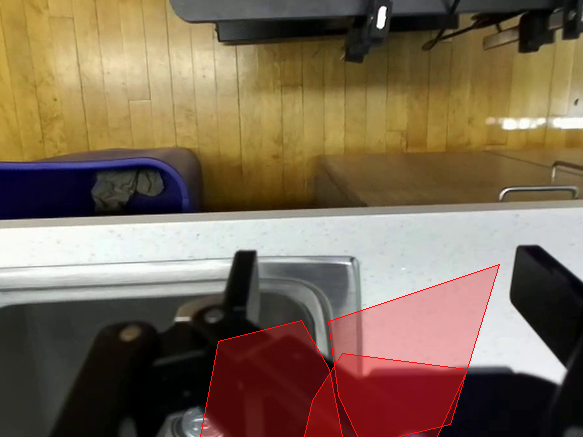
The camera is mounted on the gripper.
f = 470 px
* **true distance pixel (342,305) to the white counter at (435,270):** 10.5 cm.
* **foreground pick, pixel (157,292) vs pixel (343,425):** Pixel (343,425).
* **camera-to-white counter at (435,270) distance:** 50.0 cm.
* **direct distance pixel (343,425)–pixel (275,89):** 125.4 cm.
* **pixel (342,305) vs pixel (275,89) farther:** Pixel (275,89).
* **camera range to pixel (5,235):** 47.0 cm.
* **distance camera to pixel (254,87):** 126.6 cm.
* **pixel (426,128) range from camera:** 131.3 cm.
